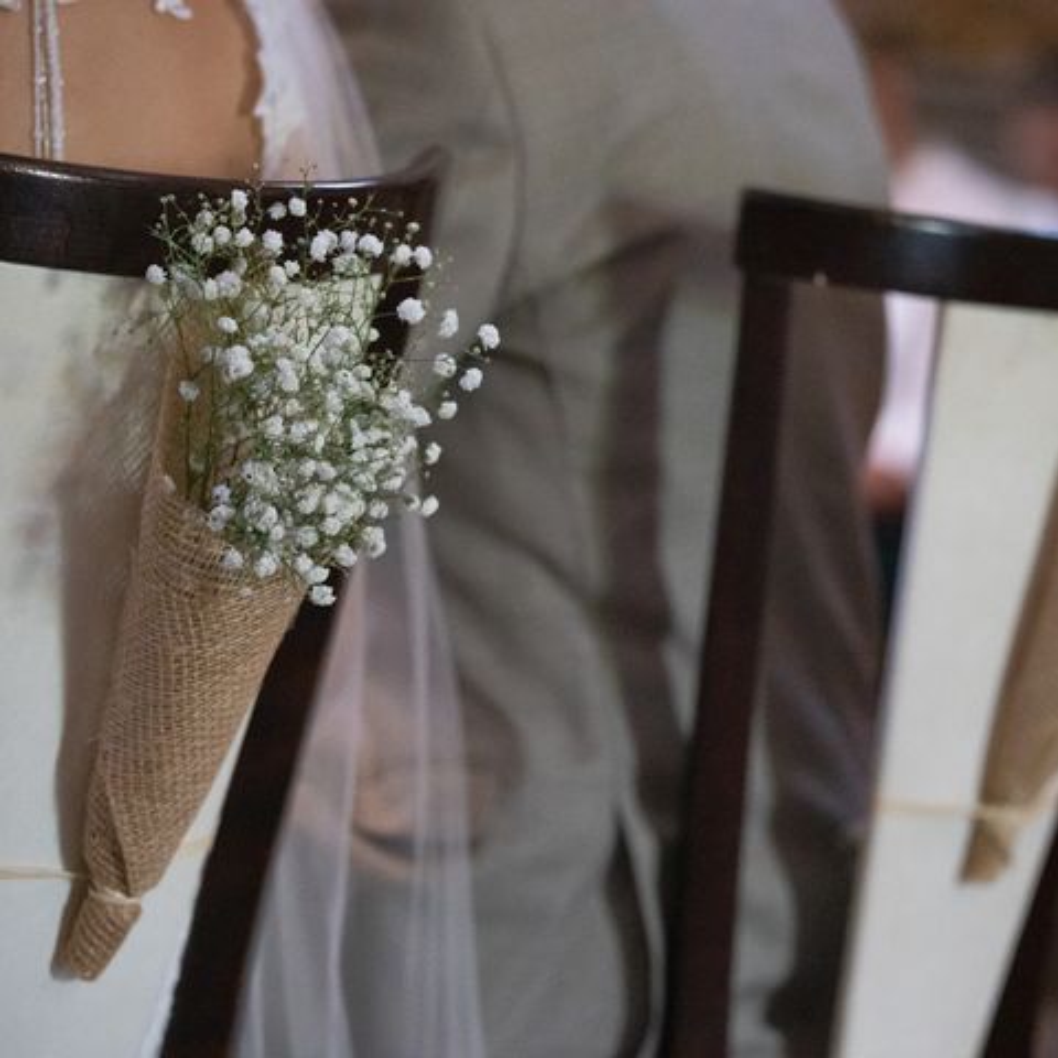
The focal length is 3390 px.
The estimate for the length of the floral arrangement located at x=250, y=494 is 0.35 metres.
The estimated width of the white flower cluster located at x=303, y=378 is 0.13 metres.
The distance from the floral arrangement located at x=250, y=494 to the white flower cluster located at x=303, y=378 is 0.05 metres.
